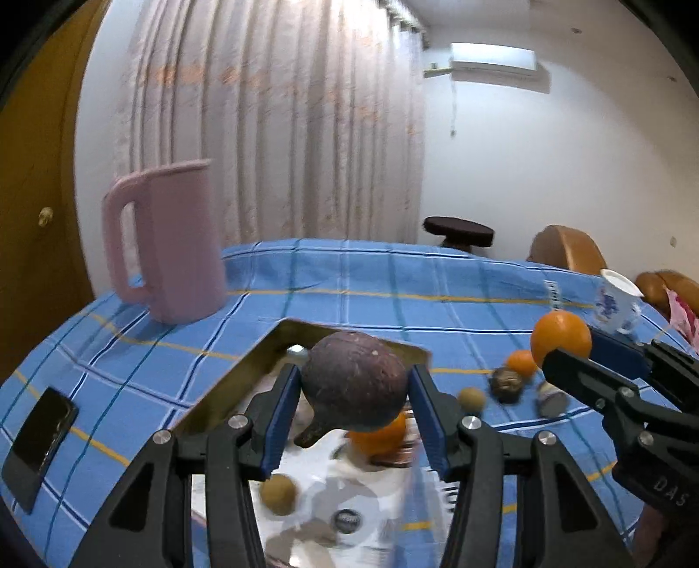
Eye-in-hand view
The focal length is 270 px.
viewer distance to pixel 309,213 (centimeters):
137.8
viewer distance to pixel 458,361 (centimeters):
27.7
viewer distance to pixel 472,136 (centimeters):
200.2
